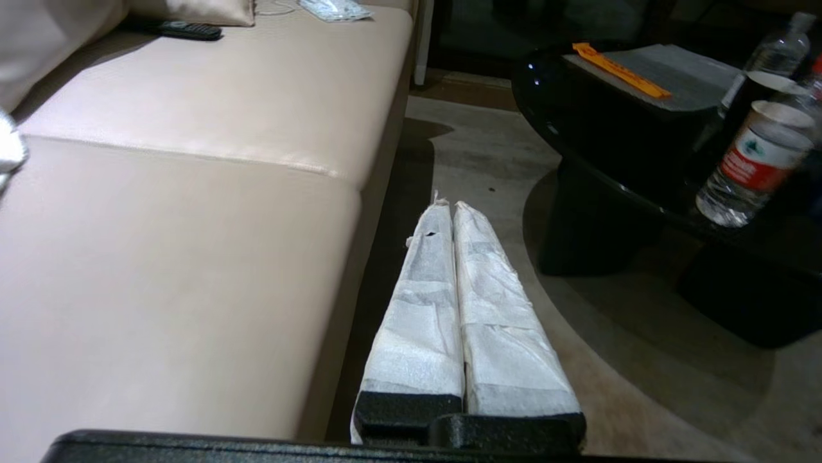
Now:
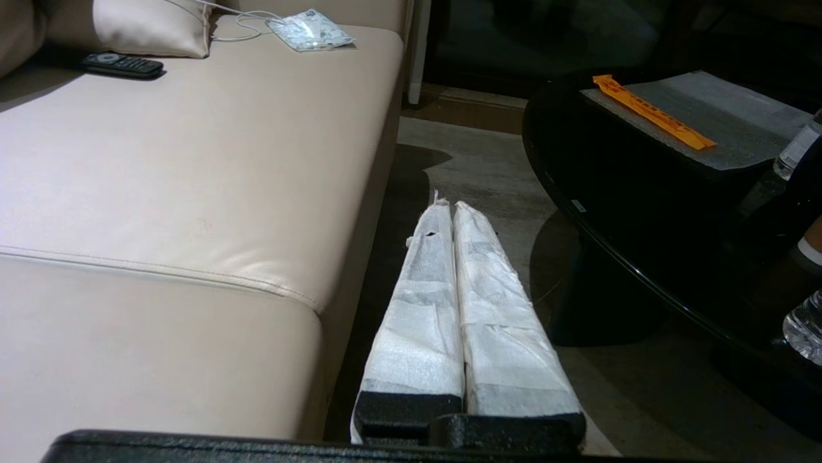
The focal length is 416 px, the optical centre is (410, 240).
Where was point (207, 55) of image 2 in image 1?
[253, 24]
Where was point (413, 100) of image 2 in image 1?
[419, 81]
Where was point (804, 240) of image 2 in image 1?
[726, 154]
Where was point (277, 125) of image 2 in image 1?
[316, 73]
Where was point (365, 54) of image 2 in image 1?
[381, 26]
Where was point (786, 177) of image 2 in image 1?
[723, 117]
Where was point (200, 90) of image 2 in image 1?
[252, 49]
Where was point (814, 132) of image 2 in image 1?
[742, 78]
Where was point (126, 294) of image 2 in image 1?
[225, 169]
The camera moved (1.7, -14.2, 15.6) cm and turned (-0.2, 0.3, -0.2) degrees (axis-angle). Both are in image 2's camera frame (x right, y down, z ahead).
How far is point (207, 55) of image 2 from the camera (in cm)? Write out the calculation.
Same point in image 1: (253, 24)
Lens distortion: small
Corrected for the turn = (253, 24) rotated by (0.2, -0.3, 0.2) degrees = (251, 21)
Parallax in x = 251 − 207 = 44 px
Pixels from centre = 251 − 410 = -159 px
Depth = (focal length × move right − pixels from centre × move ahead) / parallax = (416 × 1.7 − (-159) × 15.6) / 44 = (707.2 − (-2480.4)) / 44 = 3187.6 / 44 = 72.4 cm
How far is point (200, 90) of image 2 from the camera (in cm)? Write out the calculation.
Same point in image 1: (252, 49)
Lens distortion: small
Corrected for the turn = (252, 49) rotated by (0.2, -0.3, 0.2) degrees = (250, 46)
Parallax in x = 250 − 200 = 50 px
Pixels from centre = 250 − 410 = -160 px
Depth = (focal length × move right − pixels from centre × move ahead) / parallax = (416 × 1.7 − (-160) × 15.6) / 50 = (707.2 − (-2496)) / 50 = 3203.2 / 50 = 64.1 cm
